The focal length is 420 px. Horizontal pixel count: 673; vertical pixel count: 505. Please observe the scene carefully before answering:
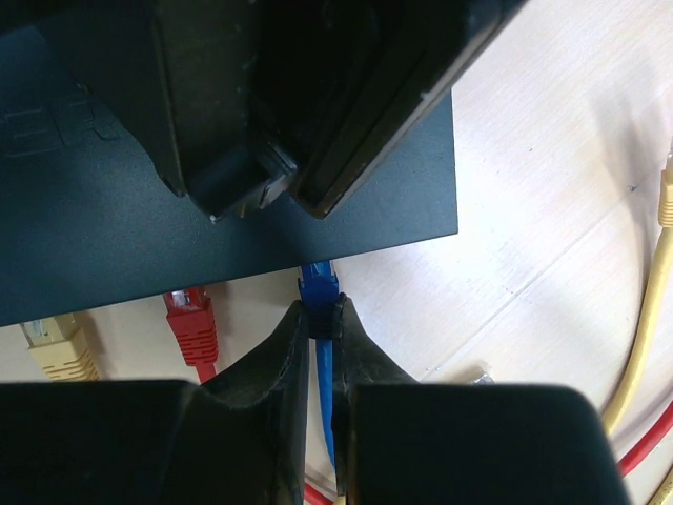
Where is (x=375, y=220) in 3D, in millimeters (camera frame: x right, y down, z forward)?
(12, -11, 130)

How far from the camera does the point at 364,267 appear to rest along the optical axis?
15.6 centimetres

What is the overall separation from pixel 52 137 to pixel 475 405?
122 mm

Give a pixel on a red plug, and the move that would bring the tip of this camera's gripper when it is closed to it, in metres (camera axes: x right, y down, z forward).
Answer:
(191, 316), offset (-0.043, 0.001, -0.013)

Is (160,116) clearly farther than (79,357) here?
No

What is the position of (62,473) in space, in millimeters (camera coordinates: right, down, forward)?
(-20, 16, 30)

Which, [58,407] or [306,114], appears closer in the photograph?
[58,407]

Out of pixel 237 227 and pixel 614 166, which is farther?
pixel 614 166

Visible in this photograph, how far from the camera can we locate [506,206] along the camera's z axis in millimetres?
154

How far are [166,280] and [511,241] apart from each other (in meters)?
0.12

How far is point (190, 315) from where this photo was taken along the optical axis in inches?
5.35

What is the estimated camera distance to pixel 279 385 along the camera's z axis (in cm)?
7.6

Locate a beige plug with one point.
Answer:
(57, 348)

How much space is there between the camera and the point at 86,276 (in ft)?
0.39

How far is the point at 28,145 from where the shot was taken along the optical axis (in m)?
0.11

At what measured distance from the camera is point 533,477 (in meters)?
0.03

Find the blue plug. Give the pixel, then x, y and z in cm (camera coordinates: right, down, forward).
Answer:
(319,281), at (-0.7, 0.9, 13.9)

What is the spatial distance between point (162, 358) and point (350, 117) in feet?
0.44

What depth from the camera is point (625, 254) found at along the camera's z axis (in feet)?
0.55
